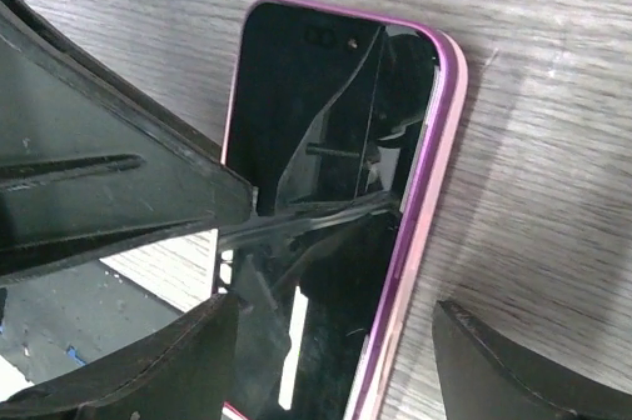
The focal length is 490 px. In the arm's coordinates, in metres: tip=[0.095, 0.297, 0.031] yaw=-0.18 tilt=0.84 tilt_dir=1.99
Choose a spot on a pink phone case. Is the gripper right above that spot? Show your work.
Pink phone case: pixel (372, 375)
Where the gripper would land: (338, 311)
Offset right in the picture ≈ 0.009 m
Offset up in the picture ≈ -0.021 m
Picture right, in the arm's axes = (cos(yaw), sin(yaw)) = (cos(-0.18), sin(-0.18)) = (0.984, -0.179)
Picture up, in the arm's axes = (-sin(yaw), cos(yaw)) = (0.179, 0.984)
Move = offset right · picture right + offset up · picture up = 0.009 · (0.984, -0.179) + (-0.021) · (0.179, 0.984) = (0.005, -0.022) m
Goal = tip + move = (0.095, 0.297) + (0.005, -0.022) = (0.100, 0.275) m
Distance to move = √(0.005² + (-0.022)²) = 0.023 m
Lined up (within 0.02 m)? 0.023 ≥ 0.02, so no
